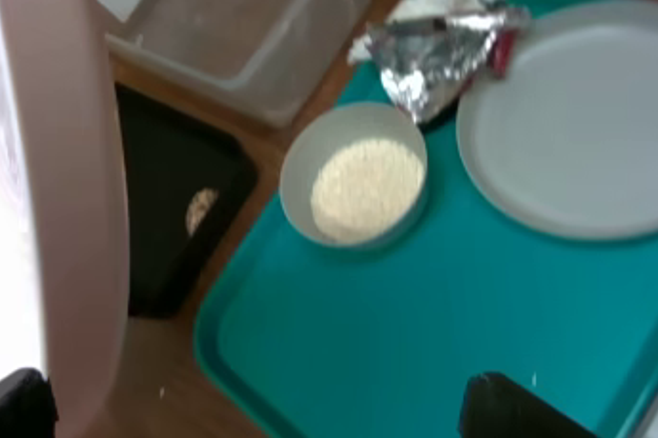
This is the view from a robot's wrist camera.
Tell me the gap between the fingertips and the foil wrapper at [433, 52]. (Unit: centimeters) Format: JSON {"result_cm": 43.9}
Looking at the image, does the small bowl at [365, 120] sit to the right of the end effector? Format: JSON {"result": true}
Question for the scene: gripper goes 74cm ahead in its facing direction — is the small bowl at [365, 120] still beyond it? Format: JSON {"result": false}
